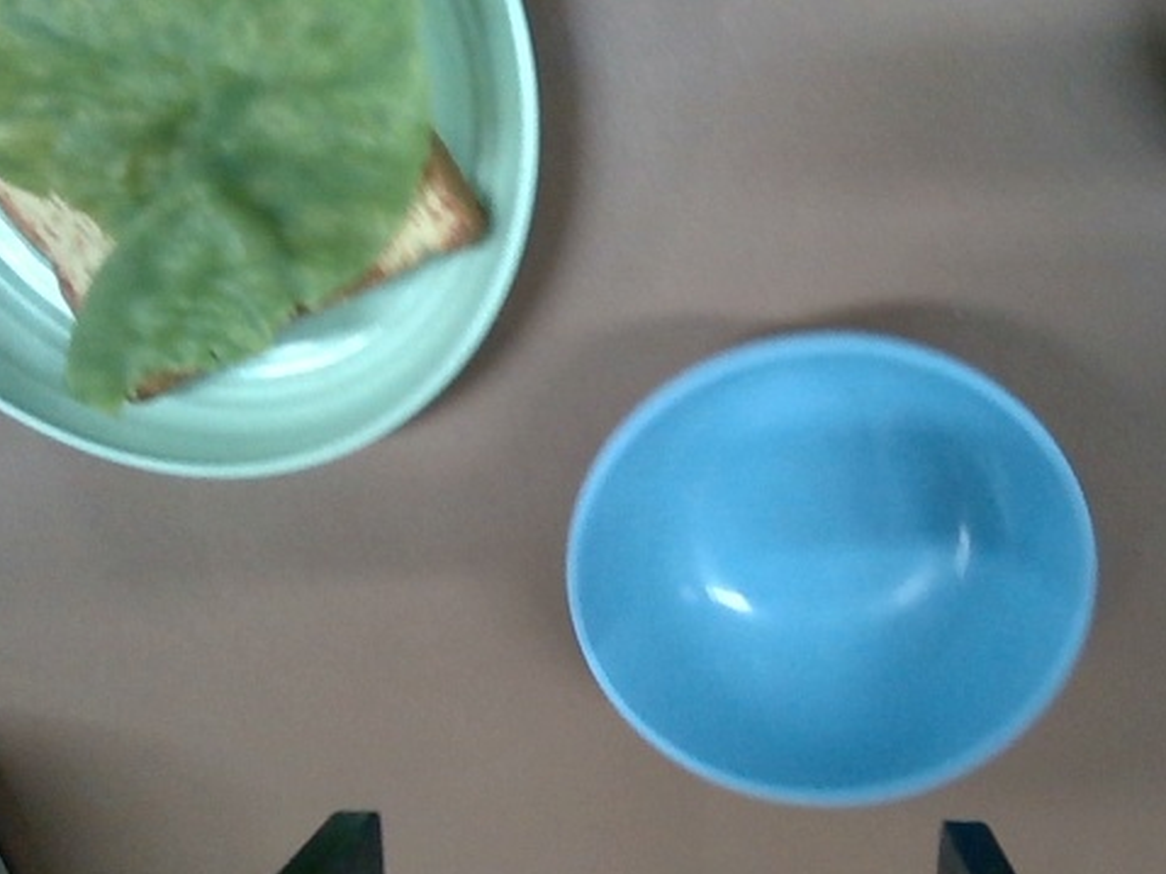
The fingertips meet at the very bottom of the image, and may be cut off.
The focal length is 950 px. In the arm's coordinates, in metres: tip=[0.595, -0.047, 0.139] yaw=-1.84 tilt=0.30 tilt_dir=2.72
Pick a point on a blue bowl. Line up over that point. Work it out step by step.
Blue bowl: at (836, 553)
Spot straight below the gripper: (706, 546)
Error right in the image ≈ 0.041 m
Error up in the image ≈ -0.004 m
Image right, in the arm's axes = (cos(yaw), sin(yaw)) = (cos(-1.84), sin(-1.84)) = (-0.266, -0.964)
Image up, in the arm's axes = (-sin(yaw), cos(yaw)) = (0.964, -0.266)
Move = error right × image right + error up × image up = 0.041 × (-0.266, -0.964) + (-0.004) × (0.964, -0.266) = (-0.015, -0.038) m
Goal = tip + move = (0.595, -0.047) + (-0.015, -0.038) = (0.580, -0.085) m
Length of the move = √((-0.015)² + (-0.038)²) = 0.041 m
Lined up before moving (within 0.02 m)? 0.041 ≥ 0.02, so no
